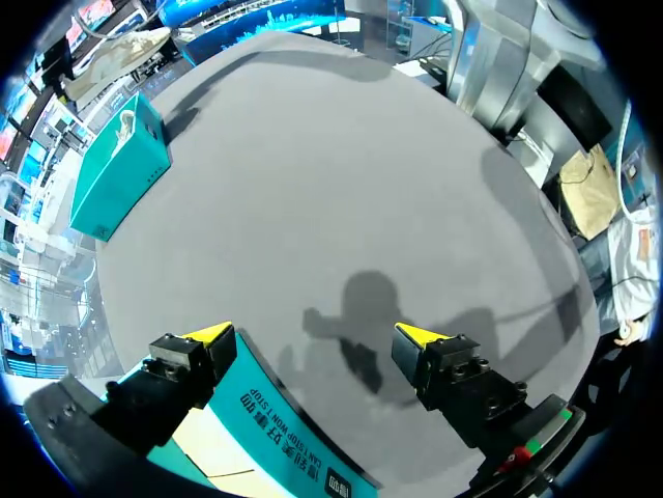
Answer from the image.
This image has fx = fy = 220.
Measure the straight-line distance from the spot at column 441, row 316 to the spot at column 303, row 237. I need it in m.
Answer:
0.226 metres
Measure the straight-line distance from the spot at column 199, row 371 to the spot at column 317, row 154. I need it in m.
Answer:
0.354 metres
Measure the straight-line distance from the spot at column 419, row 206 to the spot at column 239, row 424. I need it in m.
Answer:
0.353 metres
Estimate the camera's range to the spot at column 419, row 206. I need it in m.
Answer:
0.303 metres
Give me the depth of the spot at column 441, row 316. I need it in m.
Answer:
0.259 metres
i need the depth for the spot at column 199, row 371
I need it in m.
Answer:
0.062 metres
What is the distance between the camera and the spot at column 303, row 237, in m?
Answer:
0.311 metres
Tell me how far into the scene the spot at column 239, row 424 sits, measured from the camera. I need it in m.
Answer:
0.142 metres
